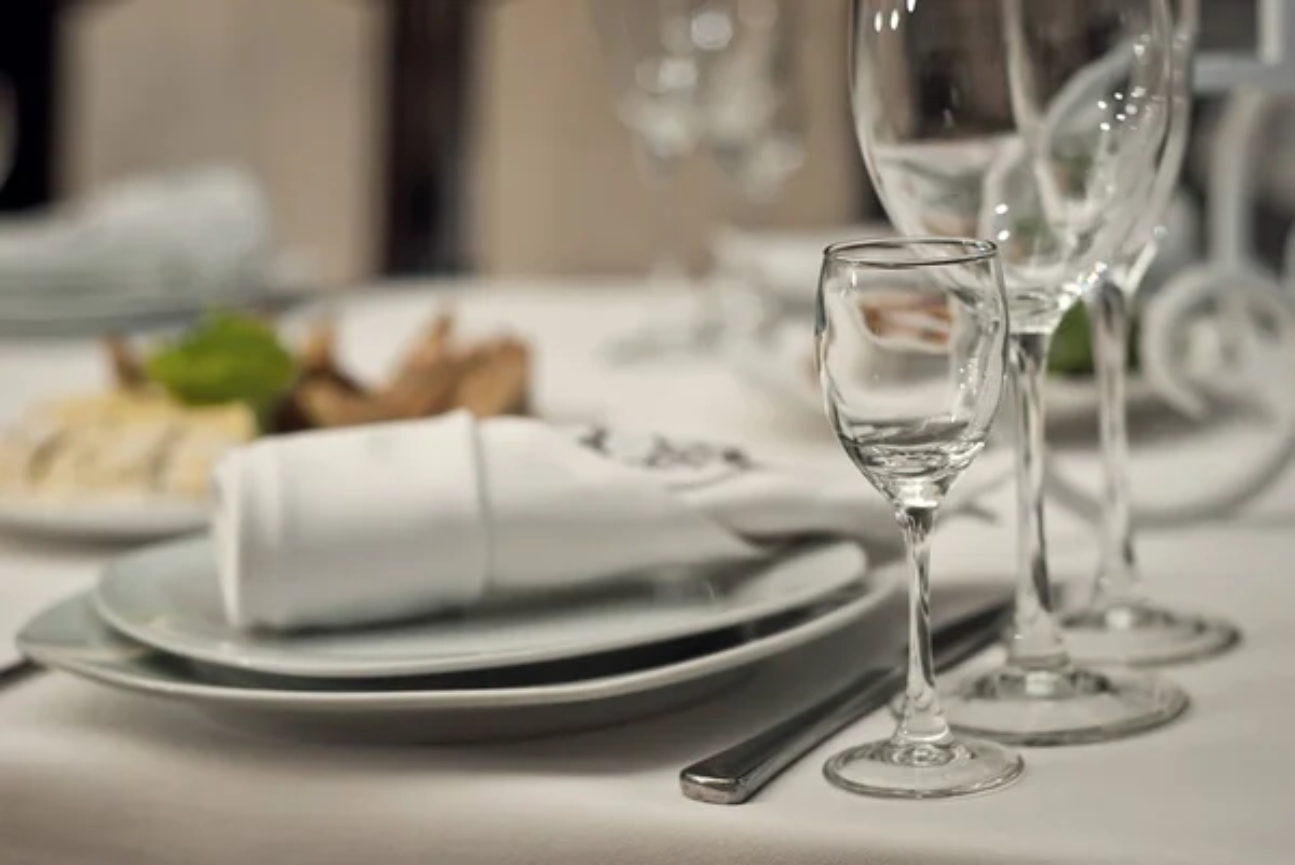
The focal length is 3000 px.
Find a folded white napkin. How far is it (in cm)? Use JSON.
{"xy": [493, 516], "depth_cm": 96.3}
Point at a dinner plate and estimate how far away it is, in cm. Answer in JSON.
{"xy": [445, 704], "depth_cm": 87.0}
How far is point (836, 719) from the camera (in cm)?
89.2
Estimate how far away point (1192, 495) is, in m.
1.172
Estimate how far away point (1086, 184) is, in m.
0.930
